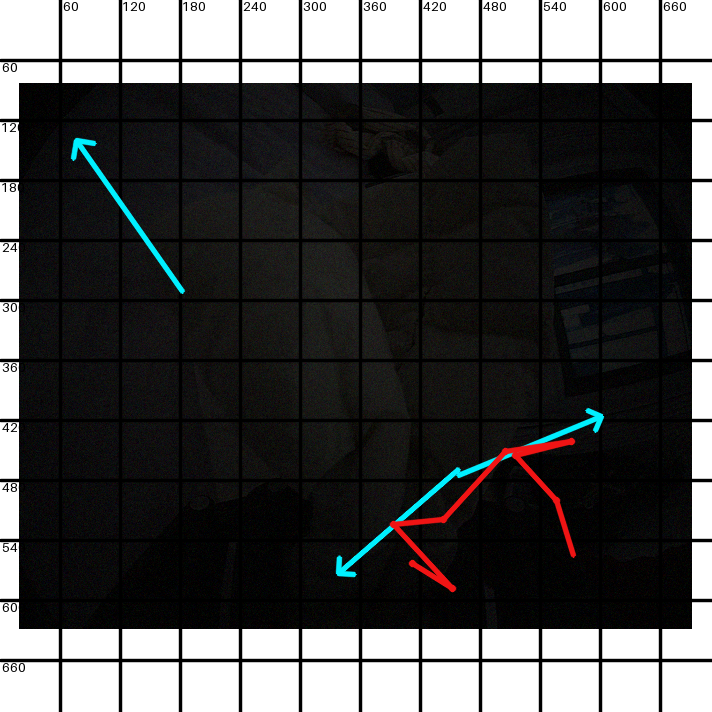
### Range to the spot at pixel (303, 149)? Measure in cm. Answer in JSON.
{"estimate_cm": 34.5}

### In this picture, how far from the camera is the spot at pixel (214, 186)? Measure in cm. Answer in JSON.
{"estimate_cm": 19.3}

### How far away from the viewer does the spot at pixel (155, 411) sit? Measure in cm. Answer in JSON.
{"estimate_cm": 13.3}

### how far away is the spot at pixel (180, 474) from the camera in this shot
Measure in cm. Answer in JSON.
{"estimate_cm": 14.9}

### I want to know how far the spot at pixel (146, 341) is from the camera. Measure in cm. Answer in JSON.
{"estimate_cm": 13.6}

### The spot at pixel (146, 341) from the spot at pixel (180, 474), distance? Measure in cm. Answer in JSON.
{"estimate_cm": 10.0}

